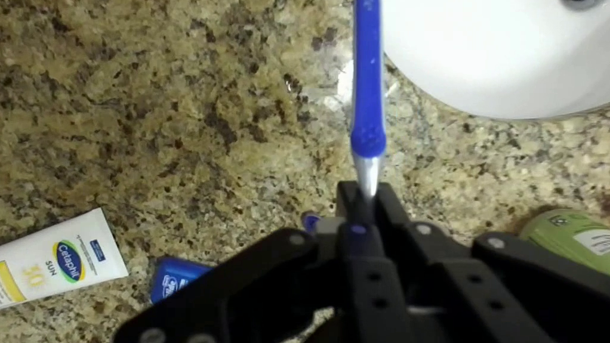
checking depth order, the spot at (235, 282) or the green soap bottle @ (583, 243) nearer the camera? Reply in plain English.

The spot at (235, 282), I think.

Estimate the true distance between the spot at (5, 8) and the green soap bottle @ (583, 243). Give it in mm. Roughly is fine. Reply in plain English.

It comes to 430 mm.

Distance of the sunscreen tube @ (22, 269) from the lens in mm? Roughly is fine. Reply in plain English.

It's roughly 325 mm from the lens.

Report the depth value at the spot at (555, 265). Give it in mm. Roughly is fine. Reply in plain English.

114 mm from the camera.

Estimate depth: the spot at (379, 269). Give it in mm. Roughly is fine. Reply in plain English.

It's 101 mm away.

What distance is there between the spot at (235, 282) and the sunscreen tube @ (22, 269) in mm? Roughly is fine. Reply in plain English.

Roughly 303 mm.

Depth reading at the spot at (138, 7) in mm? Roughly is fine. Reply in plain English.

Its depth is about 294 mm.

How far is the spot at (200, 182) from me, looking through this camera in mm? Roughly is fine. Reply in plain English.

Depth: 335 mm.

